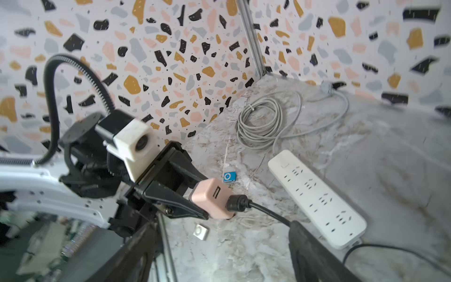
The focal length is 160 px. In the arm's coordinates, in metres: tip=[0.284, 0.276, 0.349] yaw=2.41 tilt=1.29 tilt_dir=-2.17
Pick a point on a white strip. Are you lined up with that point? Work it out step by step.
White strip: pixel (317, 197)
Spot straight below the gripper: below the picture
Gap right in the picture ≈ 0.100 m
Gap up in the picture ≈ 0.141 m
Picture right, in the arm's axes = (cos(yaw), sin(yaw)) = (cos(2.41), sin(2.41)) = (-0.744, 0.668)
Picture up, in the arm's axes = (-sin(yaw), cos(yaw)) = (-0.668, -0.744)
Move = gap right × picture right + gap up × picture up = 0.100 × (-0.744, 0.668) + 0.141 × (-0.668, -0.744) = (-0.169, -0.038) m
Target = tip + move = (0.284, 0.276) + (-0.169, -0.038) = (0.115, 0.238) m
Distance to move = √((-0.169)² + (-0.038)²) = 0.173 m
Lined up (within 0.02 m)? 0.173 ≥ 0.02, so no
